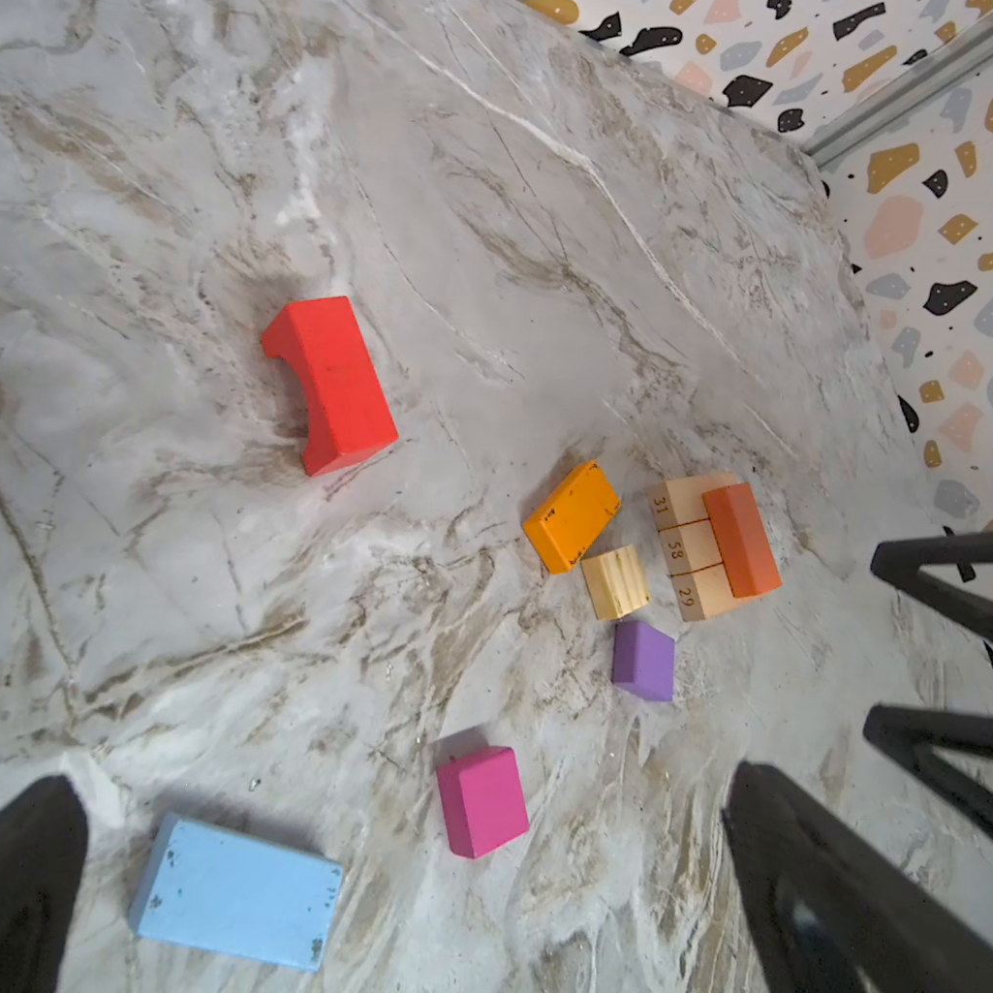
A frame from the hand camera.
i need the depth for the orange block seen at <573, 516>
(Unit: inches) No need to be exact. 13in
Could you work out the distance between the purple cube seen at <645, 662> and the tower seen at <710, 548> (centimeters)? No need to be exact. 9cm
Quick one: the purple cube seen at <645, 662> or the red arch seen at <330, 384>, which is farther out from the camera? The purple cube
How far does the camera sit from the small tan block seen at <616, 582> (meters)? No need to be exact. 0.33m
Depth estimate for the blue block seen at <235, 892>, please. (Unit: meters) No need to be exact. 0.20m
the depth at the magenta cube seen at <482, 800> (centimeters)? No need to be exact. 26cm
